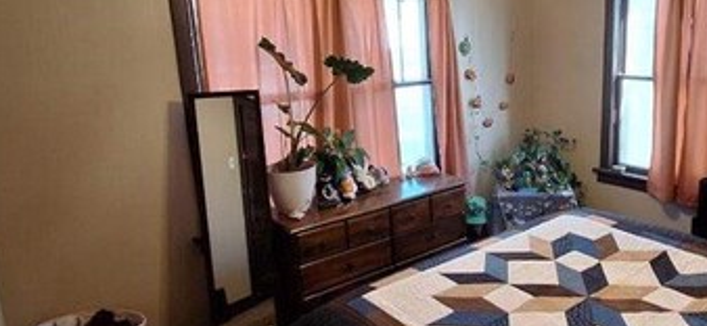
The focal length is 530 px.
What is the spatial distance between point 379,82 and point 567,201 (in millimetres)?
1506

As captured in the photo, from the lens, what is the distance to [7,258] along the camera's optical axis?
262cm

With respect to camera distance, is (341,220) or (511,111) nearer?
(341,220)

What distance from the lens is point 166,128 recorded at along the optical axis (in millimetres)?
2789

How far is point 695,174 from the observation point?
293cm

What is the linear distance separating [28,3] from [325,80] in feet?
4.42

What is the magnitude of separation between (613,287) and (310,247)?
148cm

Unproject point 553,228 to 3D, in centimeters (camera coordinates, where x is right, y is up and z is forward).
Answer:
(97, -32, 245)

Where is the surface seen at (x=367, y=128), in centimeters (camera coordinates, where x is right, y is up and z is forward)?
(11, 22, 332)

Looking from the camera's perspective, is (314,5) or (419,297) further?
(314,5)

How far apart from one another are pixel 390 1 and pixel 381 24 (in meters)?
0.21

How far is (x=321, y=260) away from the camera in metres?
2.83

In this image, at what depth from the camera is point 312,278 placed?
282 cm

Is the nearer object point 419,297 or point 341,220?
point 419,297

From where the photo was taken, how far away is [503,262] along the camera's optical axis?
2187mm

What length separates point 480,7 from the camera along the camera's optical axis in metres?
3.65

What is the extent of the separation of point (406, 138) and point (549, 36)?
1.36 meters

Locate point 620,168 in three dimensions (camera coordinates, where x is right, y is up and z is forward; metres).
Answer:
(1.89, -0.04, 3.49)

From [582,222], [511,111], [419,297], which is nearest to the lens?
[419,297]

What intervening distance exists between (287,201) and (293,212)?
0.21 feet

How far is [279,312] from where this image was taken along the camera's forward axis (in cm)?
290

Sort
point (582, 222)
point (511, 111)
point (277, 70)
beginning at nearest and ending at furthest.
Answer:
1. point (582, 222)
2. point (277, 70)
3. point (511, 111)

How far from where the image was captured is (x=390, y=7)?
3.34 meters
